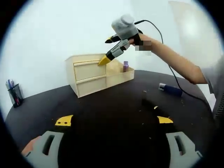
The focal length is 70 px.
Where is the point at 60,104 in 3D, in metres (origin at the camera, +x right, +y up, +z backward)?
(-0.172, -0.067, -0.192)

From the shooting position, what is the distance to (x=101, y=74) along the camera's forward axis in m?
0.29

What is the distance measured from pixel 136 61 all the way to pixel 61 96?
2.642 ft

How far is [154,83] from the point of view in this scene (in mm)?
360

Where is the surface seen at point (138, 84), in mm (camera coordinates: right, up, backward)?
(125, -3, -356)

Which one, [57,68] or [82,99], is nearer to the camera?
[82,99]

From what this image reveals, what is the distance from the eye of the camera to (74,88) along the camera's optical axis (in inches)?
10.02

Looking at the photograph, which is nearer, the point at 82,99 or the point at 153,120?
the point at 153,120

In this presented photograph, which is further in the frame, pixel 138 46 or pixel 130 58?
pixel 130 58

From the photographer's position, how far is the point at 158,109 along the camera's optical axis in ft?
0.54

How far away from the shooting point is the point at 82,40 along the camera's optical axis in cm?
37.1

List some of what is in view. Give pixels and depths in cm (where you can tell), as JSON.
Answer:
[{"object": "black pen cup", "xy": [14, 94]}, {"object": "blue bottle", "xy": [170, 89], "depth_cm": 24.6}, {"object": "pale wooden drawer cabinet", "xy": [90, 74], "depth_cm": 25.5}, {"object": "purple cosmetic bottle", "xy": [125, 66], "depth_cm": 42.3}, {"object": "black table", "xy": [115, 105], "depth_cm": 20.2}, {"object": "cable", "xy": [174, 75]}]

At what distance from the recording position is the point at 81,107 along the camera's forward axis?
7.42 inches

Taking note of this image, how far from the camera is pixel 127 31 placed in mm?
170

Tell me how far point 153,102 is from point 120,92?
0.412 ft

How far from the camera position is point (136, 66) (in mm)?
830

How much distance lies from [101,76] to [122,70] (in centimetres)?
19.4

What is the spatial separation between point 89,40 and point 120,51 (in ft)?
1.02
